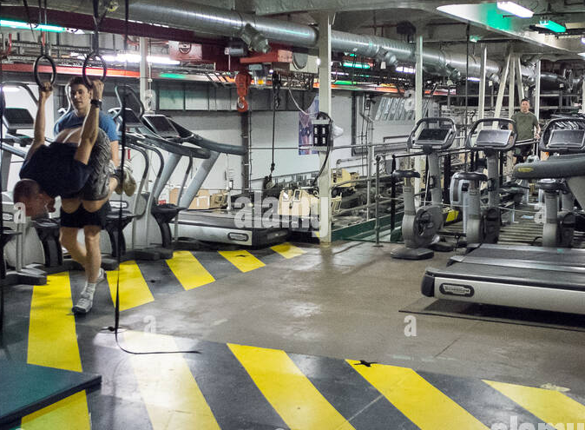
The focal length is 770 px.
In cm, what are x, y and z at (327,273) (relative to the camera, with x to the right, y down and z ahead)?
(40, 67, 885)

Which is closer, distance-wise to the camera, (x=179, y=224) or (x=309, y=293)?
(x=309, y=293)

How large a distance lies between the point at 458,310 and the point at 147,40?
6.68 metres

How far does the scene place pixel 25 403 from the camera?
4.35 m

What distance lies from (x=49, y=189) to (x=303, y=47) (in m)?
6.02

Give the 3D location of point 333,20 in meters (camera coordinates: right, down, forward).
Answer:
(0.60, -2.82, 11.45)

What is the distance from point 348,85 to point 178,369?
48.0ft

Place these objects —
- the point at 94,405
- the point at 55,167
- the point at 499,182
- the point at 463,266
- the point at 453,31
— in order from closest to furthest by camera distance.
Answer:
the point at 94,405, the point at 55,167, the point at 463,266, the point at 499,182, the point at 453,31

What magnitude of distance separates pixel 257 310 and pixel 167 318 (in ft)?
2.75

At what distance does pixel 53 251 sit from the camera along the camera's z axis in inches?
346

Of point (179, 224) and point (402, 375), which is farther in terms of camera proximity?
point (179, 224)

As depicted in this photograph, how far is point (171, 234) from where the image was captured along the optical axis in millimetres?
10344

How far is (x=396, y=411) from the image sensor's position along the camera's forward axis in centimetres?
449

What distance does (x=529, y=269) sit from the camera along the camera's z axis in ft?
23.0

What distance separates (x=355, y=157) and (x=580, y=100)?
738 cm

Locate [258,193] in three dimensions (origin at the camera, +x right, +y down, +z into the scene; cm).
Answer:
(-60, -37, 1340)

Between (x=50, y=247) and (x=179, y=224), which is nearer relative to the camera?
(x=50, y=247)

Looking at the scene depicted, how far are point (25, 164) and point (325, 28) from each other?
5.60 m

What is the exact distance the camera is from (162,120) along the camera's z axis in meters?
9.88

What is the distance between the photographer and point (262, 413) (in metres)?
4.49

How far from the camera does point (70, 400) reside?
15.2ft

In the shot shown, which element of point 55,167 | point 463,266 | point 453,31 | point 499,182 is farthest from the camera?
point 453,31

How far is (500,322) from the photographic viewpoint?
6609mm
